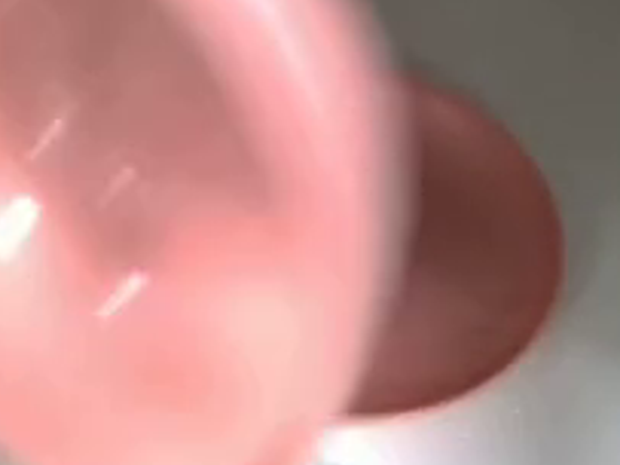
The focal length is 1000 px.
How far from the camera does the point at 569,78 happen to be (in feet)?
1.353

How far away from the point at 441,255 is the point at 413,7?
135mm

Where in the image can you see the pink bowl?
(126,194)

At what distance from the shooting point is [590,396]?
1.093ft

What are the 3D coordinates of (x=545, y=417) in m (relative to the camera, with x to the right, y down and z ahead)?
(0.074, 0.058, 0.331)

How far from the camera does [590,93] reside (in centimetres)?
40.6

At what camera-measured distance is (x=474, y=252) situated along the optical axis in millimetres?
357

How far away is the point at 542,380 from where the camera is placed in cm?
33.8

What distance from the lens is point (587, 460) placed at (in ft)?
1.060

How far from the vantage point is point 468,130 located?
0.390m

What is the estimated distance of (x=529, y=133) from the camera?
0.393 m

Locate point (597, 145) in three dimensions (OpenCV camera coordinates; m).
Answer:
(0.110, -0.034, 0.390)
